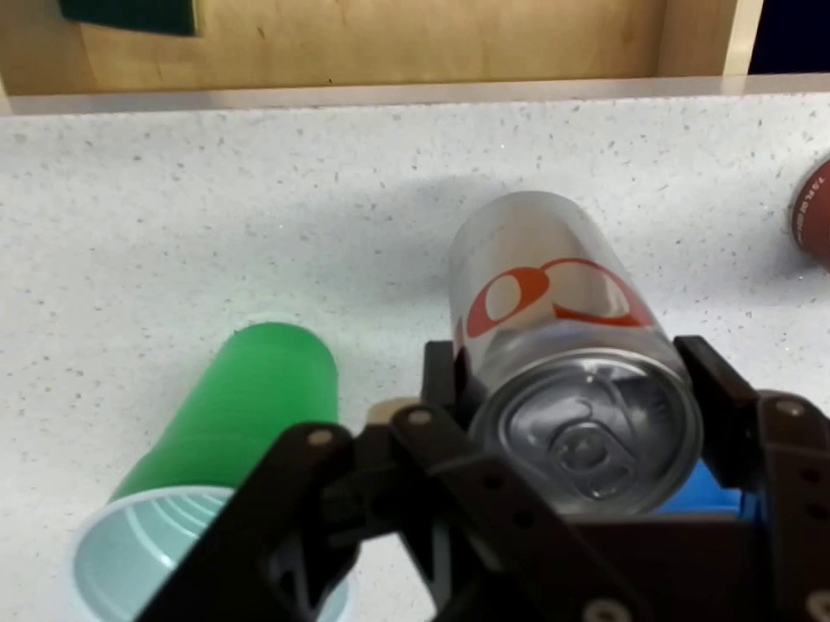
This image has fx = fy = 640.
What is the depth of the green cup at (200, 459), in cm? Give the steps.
Actual size ≈ 13.3 cm
Endpoints: (72, 586), (321, 342)
Size in pixels = √((321 − 72)² + (586 − 342)²) = 349 px
Distance from the camera = focal length × actual size / size in pixels = 640 × 13.3 / 349 = 24.4 cm
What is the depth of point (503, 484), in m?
0.097
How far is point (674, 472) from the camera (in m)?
0.149
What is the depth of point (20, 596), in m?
0.389
